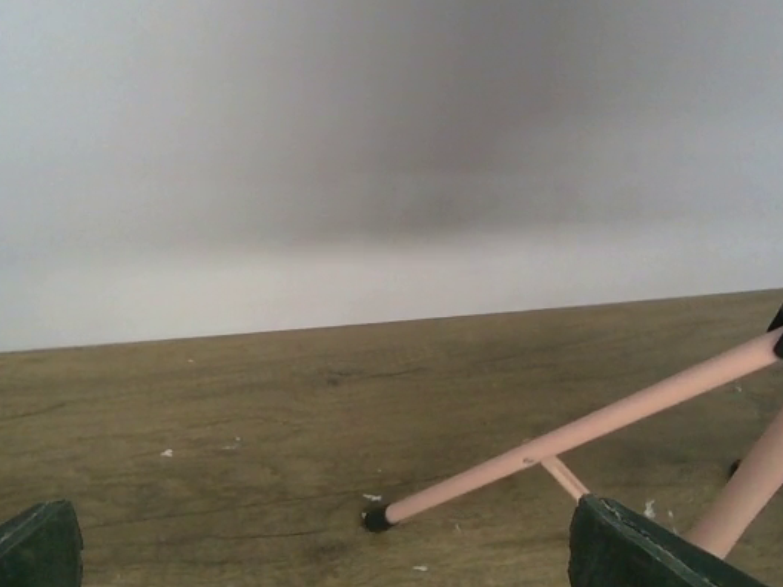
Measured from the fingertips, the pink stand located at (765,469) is 0.31 metres away.
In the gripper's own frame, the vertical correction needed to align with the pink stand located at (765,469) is 0.12 metres down.
